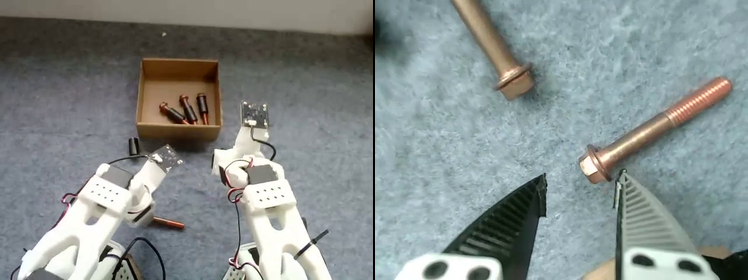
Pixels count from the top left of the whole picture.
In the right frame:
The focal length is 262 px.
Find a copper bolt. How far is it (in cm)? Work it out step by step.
Location: (649, 131)
Edges: (584, 173), (716, 77)
Span in the image = √((716 − 584)² + (173 − 77)²) = 163 px
Physical span ≈ 7.2 cm
Depth = focal length × physical span ÷ span in the image = 262 × 7.2 ÷ 163 = 11.6 cm
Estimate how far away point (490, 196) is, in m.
0.147
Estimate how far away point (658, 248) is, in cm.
8.4
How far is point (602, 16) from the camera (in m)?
0.109
